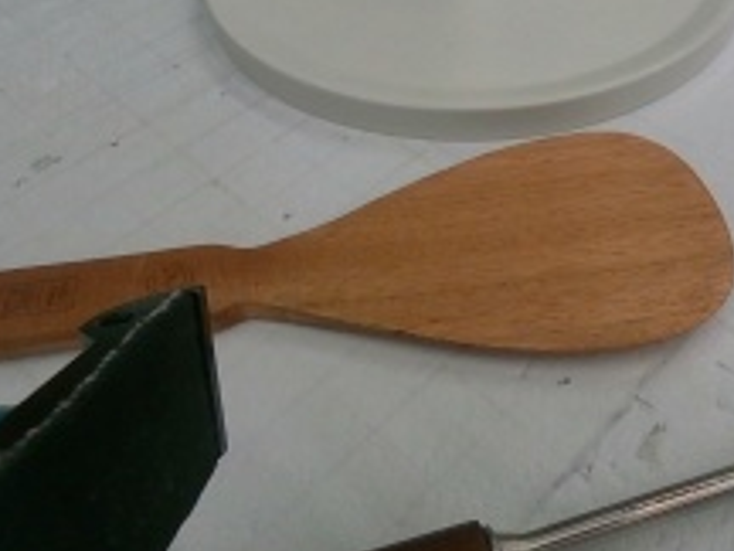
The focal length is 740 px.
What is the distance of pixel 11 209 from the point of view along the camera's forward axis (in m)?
0.238

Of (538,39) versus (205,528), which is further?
(538,39)

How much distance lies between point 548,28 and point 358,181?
0.281 ft

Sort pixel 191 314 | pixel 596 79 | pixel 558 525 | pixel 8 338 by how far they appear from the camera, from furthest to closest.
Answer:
pixel 596 79
pixel 8 338
pixel 558 525
pixel 191 314

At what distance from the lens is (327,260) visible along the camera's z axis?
197 mm

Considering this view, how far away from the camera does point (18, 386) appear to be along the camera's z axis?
19.6 centimetres

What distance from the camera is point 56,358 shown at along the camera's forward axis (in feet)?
0.655

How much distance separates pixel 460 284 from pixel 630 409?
52 mm

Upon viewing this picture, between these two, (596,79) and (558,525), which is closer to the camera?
(558,525)

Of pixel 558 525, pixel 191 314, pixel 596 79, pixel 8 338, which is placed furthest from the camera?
pixel 596 79

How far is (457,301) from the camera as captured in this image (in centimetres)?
18.3

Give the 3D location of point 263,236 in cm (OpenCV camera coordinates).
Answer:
(-2.8, -1.1, 21.6)

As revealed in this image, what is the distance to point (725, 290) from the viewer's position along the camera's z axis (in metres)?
0.170

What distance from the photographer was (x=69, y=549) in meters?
0.069

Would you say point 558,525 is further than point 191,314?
Yes

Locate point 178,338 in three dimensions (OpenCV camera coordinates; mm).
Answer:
(-21, 7, 89)

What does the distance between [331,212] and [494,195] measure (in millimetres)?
48

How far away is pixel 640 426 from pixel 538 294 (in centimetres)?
4.0

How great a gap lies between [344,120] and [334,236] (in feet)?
0.176

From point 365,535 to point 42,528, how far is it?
0.101m

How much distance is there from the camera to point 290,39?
25.8cm

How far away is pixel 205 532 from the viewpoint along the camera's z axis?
0.540 ft

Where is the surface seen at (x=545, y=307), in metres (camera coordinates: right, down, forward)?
(0.044, 0.008, 0.177)
